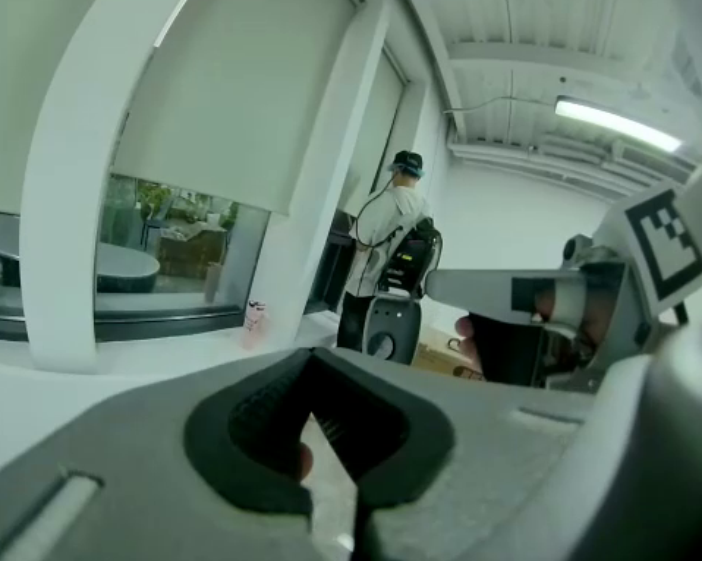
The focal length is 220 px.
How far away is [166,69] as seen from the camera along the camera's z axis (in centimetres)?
35.5

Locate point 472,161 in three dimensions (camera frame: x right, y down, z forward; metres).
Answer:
(1.689, -1.519, 2.599)

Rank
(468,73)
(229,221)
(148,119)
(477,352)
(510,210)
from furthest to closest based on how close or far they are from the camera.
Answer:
(510,210)
(468,73)
(229,221)
(148,119)
(477,352)

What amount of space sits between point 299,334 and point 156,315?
841 mm

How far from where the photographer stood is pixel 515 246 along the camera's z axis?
8.520ft

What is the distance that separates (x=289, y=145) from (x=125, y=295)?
109.2cm

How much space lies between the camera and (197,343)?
2.999 feet

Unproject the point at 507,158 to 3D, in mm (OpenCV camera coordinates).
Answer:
(1916, -1343, 2172)

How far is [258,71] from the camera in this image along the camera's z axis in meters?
0.600

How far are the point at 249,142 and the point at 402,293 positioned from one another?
1003mm

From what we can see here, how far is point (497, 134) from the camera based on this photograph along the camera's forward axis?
87.06 inches

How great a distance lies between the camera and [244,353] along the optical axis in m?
1.021

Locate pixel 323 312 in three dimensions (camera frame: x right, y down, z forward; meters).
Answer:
(-0.232, 0.277, 1.886)

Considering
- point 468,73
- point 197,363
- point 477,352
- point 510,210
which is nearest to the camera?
point 477,352

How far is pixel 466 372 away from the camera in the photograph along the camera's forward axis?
5.039 feet

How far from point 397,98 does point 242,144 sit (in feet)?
5.016

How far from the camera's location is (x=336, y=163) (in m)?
0.940

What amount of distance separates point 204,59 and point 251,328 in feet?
3.819

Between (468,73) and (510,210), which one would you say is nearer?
(468,73)

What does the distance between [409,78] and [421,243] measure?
160.2cm

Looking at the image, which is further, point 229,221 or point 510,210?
point 510,210

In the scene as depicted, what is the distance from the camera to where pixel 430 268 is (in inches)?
45.09

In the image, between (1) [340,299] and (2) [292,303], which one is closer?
(2) [292,303]
